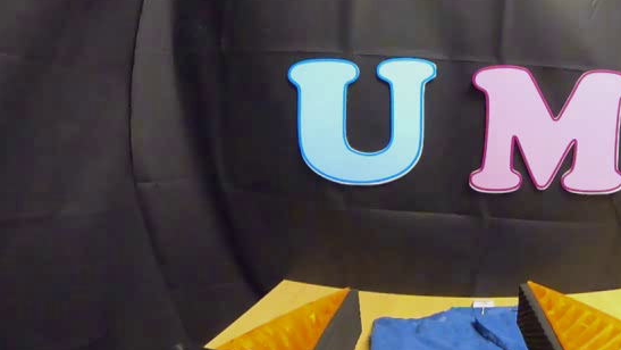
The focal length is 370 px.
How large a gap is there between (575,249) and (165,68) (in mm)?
1157

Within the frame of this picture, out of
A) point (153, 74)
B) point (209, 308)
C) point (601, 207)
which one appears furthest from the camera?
point (209, 308)

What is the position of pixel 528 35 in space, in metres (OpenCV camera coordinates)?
(0.463, -0.350, 0.635)

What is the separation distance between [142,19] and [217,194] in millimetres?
562

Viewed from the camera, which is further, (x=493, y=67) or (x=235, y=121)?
(x=235, y=121)

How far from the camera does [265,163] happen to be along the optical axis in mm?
923

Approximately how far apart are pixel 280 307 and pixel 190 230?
33.1cm

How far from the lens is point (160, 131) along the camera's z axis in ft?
2.858

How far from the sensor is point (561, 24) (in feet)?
1.960

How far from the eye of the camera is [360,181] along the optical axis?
0.841 metres

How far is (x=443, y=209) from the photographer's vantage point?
792mm

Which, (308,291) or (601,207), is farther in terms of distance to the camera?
(308,291)

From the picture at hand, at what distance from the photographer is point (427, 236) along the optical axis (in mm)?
824

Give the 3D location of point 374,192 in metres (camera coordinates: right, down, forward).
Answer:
(0.147, 0.047, 0.840)

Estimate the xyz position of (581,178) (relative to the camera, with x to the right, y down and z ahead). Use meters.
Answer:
(0.604, 0.026, 0.654)

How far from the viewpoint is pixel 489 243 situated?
77.4cm

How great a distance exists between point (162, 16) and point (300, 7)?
387mm

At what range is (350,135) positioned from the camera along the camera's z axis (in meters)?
0.824

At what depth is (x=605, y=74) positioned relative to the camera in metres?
0.573

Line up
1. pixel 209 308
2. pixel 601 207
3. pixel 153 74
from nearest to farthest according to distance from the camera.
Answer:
pixel 601 207 < pixel 153 74 < pixel 209 308

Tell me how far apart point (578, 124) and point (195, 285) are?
1097 mm

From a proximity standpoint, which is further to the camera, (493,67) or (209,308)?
(209,308)

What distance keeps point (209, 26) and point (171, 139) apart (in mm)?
344
